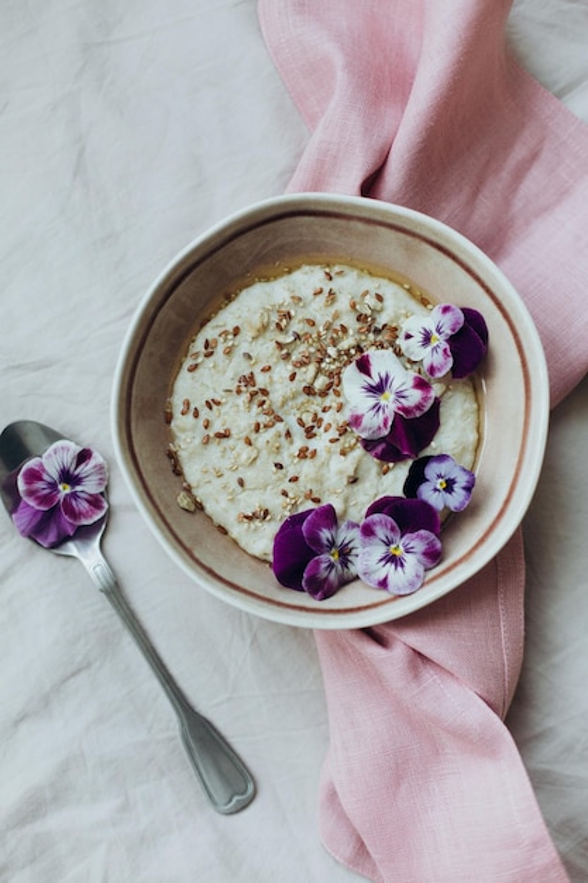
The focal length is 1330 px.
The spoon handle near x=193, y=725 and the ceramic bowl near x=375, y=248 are 20.2 centimeters apart.
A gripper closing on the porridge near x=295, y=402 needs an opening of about 12.0 centimeters.
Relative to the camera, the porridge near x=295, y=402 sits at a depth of 51.5 centimeters.
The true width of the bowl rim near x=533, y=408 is 16.2 centimeters.
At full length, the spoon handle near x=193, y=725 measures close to 11.8 centimeters.
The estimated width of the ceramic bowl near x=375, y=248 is 16.3 centimeters.
